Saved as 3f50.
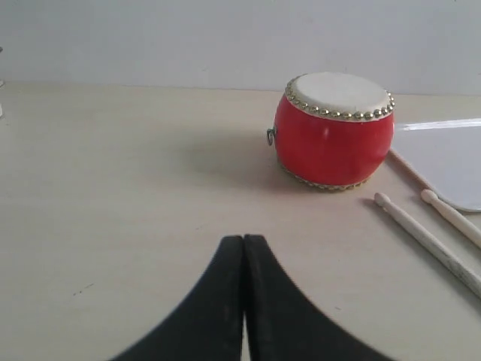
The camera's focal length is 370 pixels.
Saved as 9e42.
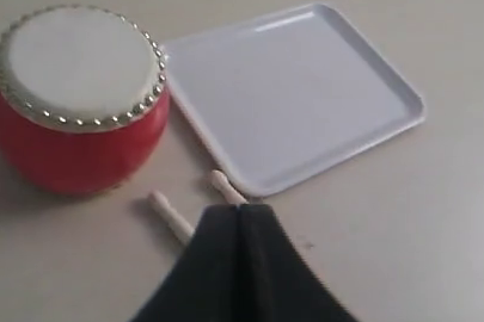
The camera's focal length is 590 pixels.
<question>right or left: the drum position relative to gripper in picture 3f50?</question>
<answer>Right</answer>
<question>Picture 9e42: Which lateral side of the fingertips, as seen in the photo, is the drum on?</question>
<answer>Left</answer>
